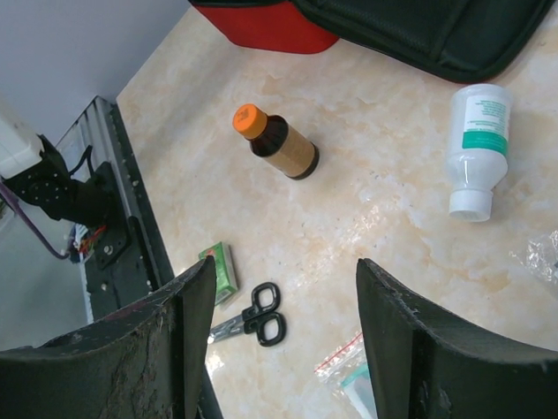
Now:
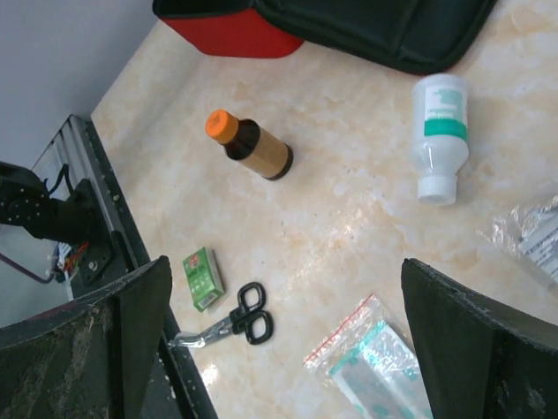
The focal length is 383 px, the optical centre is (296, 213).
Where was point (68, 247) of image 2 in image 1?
[85, 229]
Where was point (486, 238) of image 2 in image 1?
[519, 260]
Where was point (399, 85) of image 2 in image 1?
[437, 91]
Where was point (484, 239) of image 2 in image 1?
[517, 261]
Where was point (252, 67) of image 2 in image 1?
[282, 61]
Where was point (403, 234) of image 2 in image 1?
[429, 248]
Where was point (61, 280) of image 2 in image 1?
[75, 261]
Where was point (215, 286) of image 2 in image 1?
[230, 283]
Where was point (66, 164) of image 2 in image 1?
[90, 146]
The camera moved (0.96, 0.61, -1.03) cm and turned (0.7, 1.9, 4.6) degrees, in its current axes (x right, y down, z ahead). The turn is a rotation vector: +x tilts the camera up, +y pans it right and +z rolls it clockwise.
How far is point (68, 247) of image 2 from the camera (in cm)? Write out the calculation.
In image 1: (85, 229)
Lens distortion: small
With the camera's turn undone = (85, 229) rotated by (-0.7, -1.9, -4.6) degrees = (70, 252)
Disparity in y = 252 - 247 = 5 px, too small to triangulate
Depth ~ 62.2 cm
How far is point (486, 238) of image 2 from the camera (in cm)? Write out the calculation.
In image 1: (519, 260)
Lens distortion: small
With the camera's turn undone = (519, 260) rotated by (-0.7, -1.9, -4.6) degrees = (506, 247)
Disparity in x = 506 - 486 = 20 px
Pixels from centre = 506 - 296 = 210 px
Depth = (focal length * move right - pixels from centre * move ahead) / disparity = (383 * 0.96 - 210 * (-1.03)) / 20 = (367.68 - (-216.3)) / 20 = 583.98 / 20 = 29.2 cm
